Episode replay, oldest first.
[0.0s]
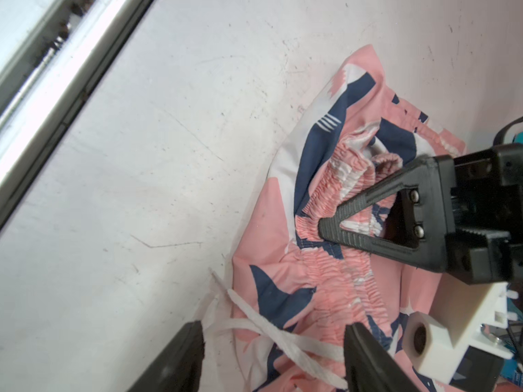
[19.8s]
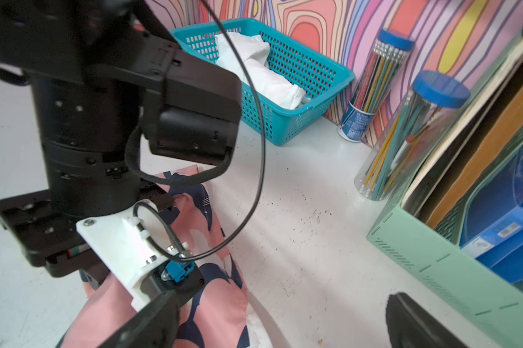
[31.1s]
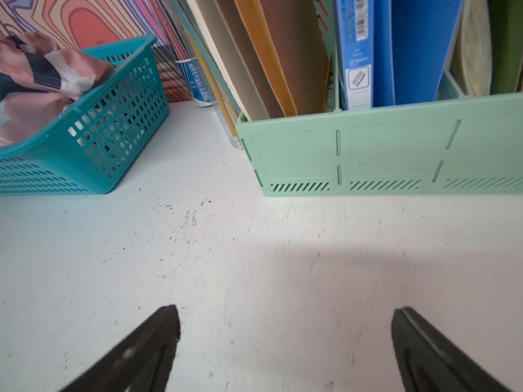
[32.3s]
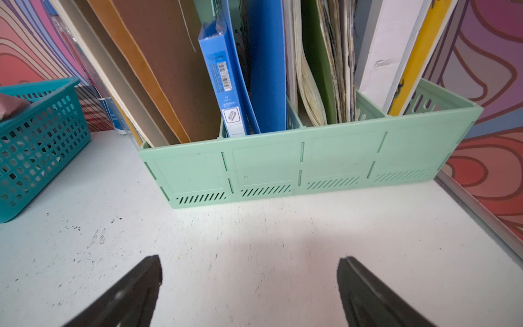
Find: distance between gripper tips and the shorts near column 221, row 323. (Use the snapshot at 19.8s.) About 192 millimeters.
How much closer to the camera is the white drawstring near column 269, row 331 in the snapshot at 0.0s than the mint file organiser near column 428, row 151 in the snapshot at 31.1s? 43 millimeters.
